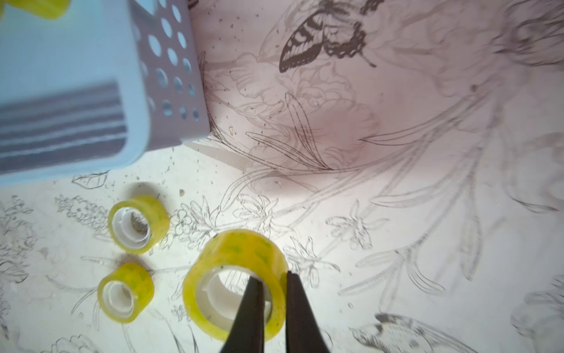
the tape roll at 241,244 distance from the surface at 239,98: 10.7 cm
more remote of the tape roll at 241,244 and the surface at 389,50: The surface at 389,50
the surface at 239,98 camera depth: 15.4 cm
